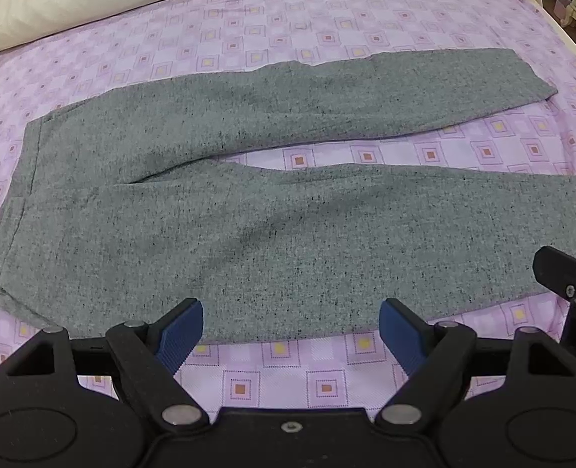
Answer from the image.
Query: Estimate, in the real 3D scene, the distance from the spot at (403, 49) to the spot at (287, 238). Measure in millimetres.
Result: Estimated: 371 mm.
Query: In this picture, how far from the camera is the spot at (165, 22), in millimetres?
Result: About 604 mm.
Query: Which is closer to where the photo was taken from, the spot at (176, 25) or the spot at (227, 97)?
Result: It looks like the spot at (227, 97) is nearer.
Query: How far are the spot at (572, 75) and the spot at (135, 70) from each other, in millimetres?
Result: About 776 mm.
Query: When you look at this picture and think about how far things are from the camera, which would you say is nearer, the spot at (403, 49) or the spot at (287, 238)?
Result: The spot at (287, 238).
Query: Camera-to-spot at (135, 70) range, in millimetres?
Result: Looks like 533 mm.
